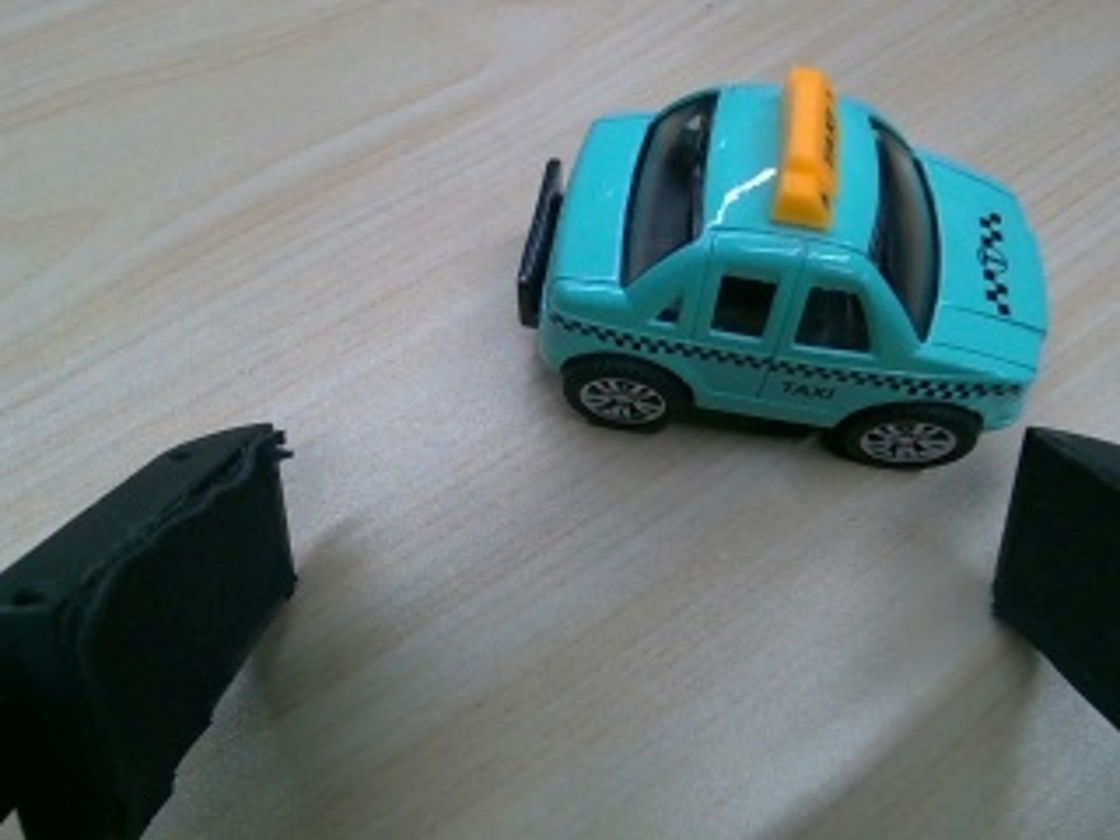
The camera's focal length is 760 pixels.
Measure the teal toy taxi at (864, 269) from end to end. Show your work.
Physical span ≈ 6.7 cm
Opposite edges: (533, 221), (1043, 295)
Apparent span = √((1043 − 533)² + (295 − 221)²) = 515 px
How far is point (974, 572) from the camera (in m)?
0.100
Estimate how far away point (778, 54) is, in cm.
14.3
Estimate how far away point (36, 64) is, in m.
0.143
